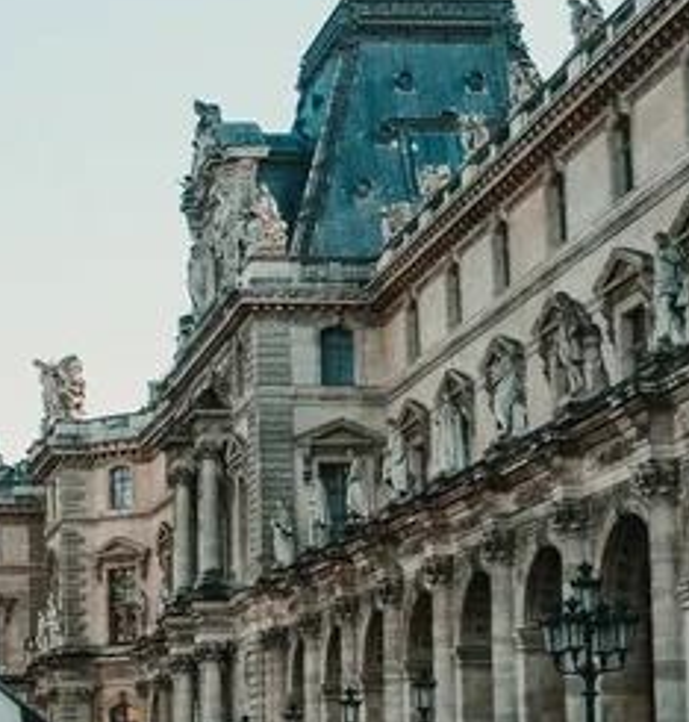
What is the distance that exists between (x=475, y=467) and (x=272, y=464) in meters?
18.3

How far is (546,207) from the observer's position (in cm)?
5264

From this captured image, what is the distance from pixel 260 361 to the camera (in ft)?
217

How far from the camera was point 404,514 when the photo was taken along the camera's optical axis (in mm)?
53776

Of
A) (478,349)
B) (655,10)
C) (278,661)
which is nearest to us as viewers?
(655,10)

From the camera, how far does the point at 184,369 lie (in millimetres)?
77790

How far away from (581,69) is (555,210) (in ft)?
12.3

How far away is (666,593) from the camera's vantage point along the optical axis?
39343 mm

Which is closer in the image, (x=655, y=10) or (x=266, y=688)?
(x=655, y=10)

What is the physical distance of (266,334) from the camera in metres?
66.1

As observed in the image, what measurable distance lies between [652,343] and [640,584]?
170 inches

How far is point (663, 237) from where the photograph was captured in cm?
4174

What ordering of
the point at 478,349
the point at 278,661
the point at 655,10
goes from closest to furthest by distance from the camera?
the point at 655,10 < the point at 478,349 < the point at 278,661

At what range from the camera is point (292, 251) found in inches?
2711

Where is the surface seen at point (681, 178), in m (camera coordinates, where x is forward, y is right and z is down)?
(44.88, 6.13, -3.31)

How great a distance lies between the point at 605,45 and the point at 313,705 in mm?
22499

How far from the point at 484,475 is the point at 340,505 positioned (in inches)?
725

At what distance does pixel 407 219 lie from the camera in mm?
64429

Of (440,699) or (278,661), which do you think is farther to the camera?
(278,661)

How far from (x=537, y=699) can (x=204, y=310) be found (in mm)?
32569

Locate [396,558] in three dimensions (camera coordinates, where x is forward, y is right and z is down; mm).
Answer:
(55644, 1183, 4516)

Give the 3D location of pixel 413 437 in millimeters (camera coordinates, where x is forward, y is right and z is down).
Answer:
(62652, 1778, 1970)

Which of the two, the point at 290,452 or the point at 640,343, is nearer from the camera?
the point at 640,343
